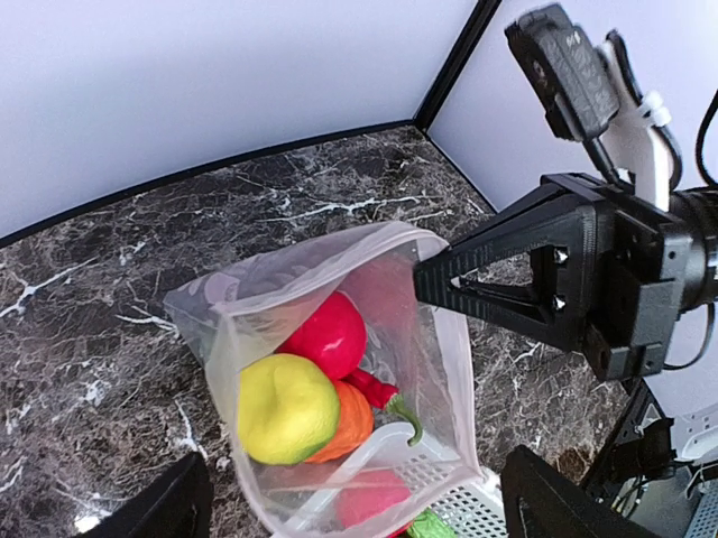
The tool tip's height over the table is 31.9 centimeters.
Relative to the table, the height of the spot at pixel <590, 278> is 34.0 centimeters.
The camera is 42.0 centimeters above the table.
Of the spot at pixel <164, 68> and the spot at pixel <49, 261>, the spot at pixel <49, 261> is lower.
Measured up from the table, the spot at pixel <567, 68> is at 39.3 centimeters.
